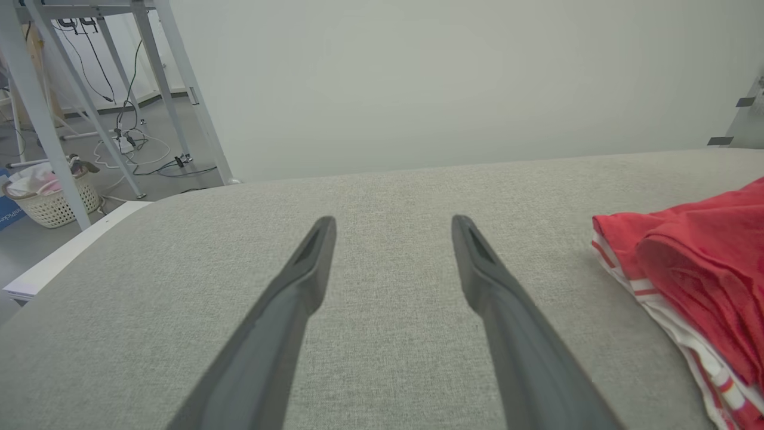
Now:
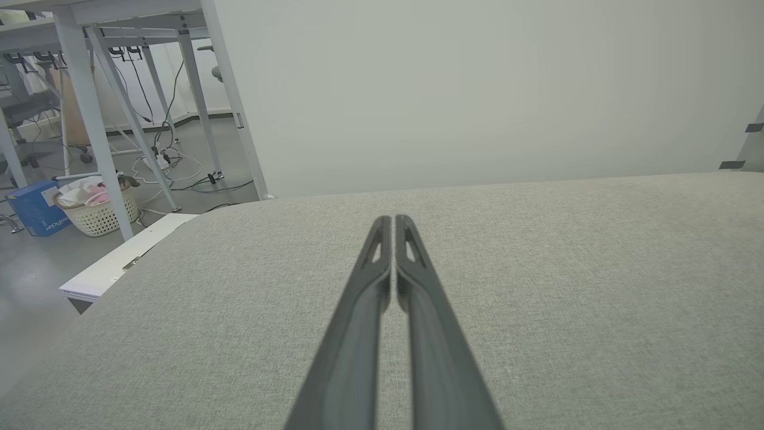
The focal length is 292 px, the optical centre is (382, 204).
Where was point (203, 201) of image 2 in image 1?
[172, 186]
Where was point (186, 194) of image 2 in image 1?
[152, 179]
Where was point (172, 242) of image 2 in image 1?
[108, 239]
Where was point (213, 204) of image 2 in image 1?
[181, 189]
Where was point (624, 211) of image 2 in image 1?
[618, 193]
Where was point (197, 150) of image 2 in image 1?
[164, 132]
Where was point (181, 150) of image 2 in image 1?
[146, 131]
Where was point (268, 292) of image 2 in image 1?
[208, 302]
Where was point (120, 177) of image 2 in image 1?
[76, 162]
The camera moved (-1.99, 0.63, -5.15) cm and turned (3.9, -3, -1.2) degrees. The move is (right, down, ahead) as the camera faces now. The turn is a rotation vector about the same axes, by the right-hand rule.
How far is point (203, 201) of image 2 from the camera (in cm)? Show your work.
Match in image 1: (172, 186)
Lens distortion: small
Corrected for the turn = (172, 186) rotated by (-3.9, 3, 1.2) degrees = (195, 202)
Parallax in x = 195 - 203 = -8 px, too small to triangulate
Estimated depth ~ 139.5 cm
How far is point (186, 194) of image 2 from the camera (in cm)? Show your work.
Match in image 1: (152, 179)
Lens distortion: small
Corrected for the turn = (152, 179) rotated by (-3.9, 3, 1.2) degrees = (177, 195)
Parallax in x = 177 - 186 = -9 px, too small to triangulate
Estimated depth ~ 147.3 cm
